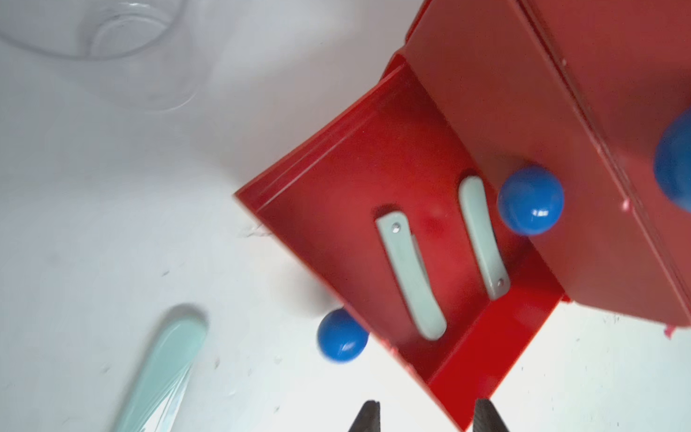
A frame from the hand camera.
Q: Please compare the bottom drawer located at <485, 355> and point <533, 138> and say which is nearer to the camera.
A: point <533, 138>
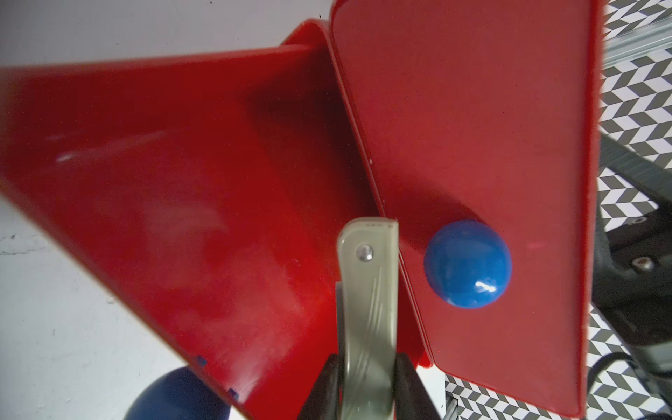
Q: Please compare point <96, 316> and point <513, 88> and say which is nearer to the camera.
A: point <513, 88>
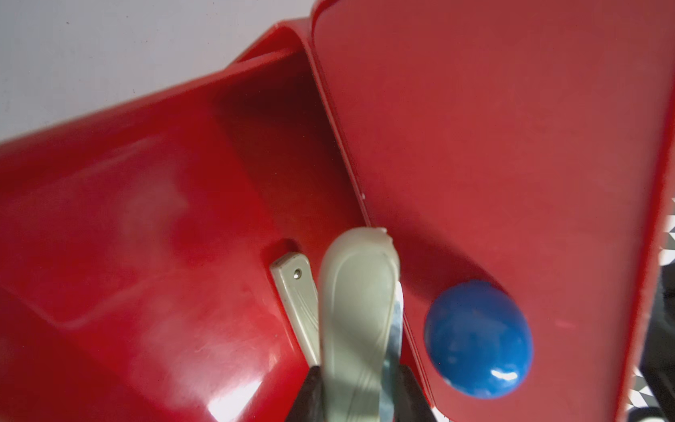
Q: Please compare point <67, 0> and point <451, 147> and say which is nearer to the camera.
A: point <451, 147>
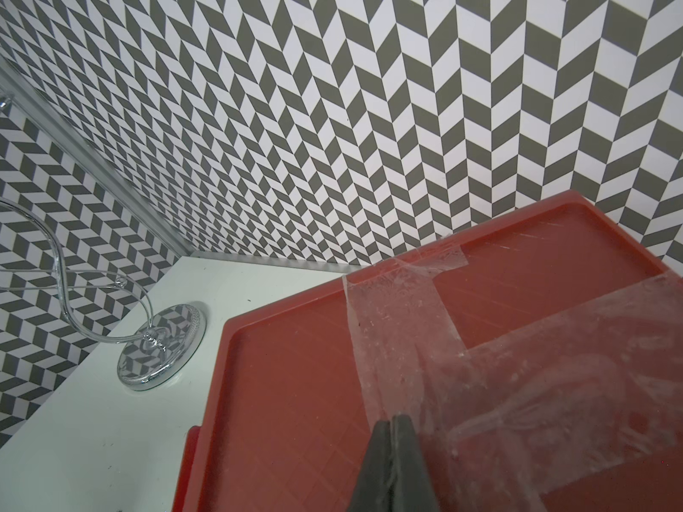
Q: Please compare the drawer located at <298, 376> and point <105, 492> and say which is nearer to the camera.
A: the drawer located at <298, 376>
